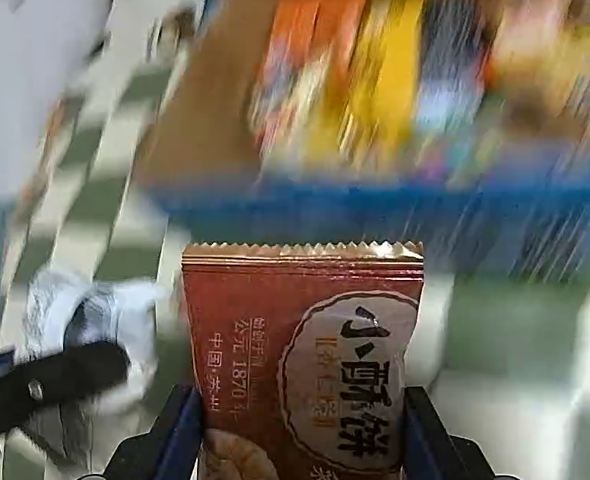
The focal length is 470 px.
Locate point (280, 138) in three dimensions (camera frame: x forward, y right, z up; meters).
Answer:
(0.304, -0.009, 0.066)

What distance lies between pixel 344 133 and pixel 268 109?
54 millimetres

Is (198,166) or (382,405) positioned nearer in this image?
(382,405)

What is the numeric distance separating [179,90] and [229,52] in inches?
2.61

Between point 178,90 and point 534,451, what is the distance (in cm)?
29.9

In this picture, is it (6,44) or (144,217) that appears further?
(6,44)

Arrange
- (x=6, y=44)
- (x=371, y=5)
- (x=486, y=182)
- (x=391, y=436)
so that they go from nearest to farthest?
(x=391, y=436)
(x=486, y=182)
(x=371, y=5)
(x=6, y=44)

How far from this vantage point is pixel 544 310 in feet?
0.735

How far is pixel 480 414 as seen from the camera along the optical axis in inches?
8.75

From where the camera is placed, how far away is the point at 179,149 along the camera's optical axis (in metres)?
0.286

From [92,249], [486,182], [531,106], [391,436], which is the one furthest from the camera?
[92,249]

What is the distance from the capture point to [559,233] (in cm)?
19.8

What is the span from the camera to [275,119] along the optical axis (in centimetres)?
30.5

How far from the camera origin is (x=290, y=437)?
0.336 feet

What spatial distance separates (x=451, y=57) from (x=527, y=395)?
0.222m

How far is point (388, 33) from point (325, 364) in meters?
0.290

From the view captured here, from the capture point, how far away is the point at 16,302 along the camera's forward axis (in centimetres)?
45.0

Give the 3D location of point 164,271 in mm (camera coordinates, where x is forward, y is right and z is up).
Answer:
(370, -105, -24)

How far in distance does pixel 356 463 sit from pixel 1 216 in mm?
1048

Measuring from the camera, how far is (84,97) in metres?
0.573

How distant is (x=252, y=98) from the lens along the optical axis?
34.6 centimetres

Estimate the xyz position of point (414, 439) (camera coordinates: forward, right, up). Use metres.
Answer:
(0.094, 0.026, -0.043)

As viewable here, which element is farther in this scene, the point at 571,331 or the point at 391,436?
the point at 571,331
